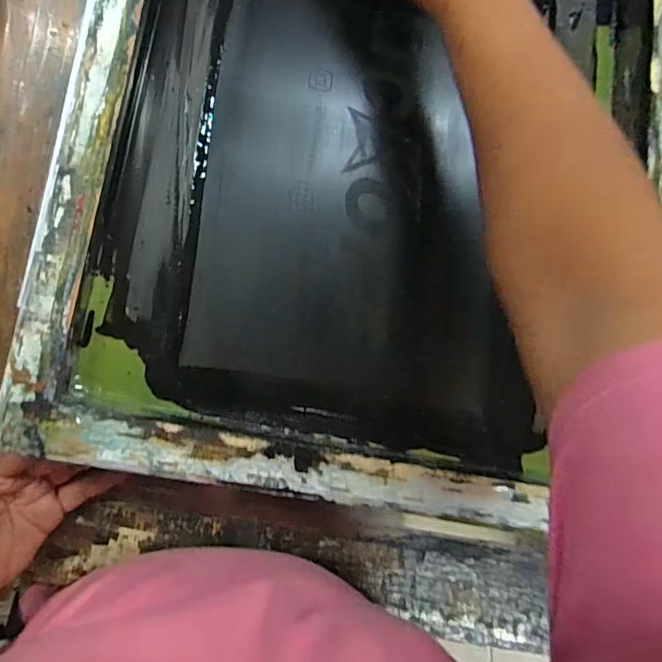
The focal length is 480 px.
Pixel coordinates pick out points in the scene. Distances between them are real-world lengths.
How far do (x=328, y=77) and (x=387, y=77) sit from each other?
51mm

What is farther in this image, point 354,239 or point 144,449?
point 354,239

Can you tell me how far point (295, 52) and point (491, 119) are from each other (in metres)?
0.17

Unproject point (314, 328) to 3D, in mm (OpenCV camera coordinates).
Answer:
(-17, -6, 380)

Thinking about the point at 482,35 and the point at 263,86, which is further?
the point at 263,86

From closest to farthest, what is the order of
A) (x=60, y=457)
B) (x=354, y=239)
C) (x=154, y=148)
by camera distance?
(x=60, y=457) < (x=154, y=148) < (x=354, y=239)

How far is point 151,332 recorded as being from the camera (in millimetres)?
338

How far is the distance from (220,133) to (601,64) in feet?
1.11

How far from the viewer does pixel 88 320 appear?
324mm

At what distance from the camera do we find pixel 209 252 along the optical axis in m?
0.35

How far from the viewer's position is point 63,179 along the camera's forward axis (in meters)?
0.28

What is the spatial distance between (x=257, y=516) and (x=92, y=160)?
31.2 centimetres

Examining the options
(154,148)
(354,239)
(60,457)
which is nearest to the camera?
(60,457)

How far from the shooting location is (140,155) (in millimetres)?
332

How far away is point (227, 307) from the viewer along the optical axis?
0.36 m

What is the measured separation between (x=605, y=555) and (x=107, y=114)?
1.147ft

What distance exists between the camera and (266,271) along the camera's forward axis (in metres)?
0.36

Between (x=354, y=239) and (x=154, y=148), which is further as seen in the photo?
(x=354, y=239)

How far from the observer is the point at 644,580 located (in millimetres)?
215

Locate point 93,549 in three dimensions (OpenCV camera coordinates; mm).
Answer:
(-195, 172, 392)

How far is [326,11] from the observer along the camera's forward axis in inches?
14.83

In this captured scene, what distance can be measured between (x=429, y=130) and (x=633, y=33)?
197 millimetres

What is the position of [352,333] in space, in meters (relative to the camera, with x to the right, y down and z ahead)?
(0.012, -0.002, 0.390)
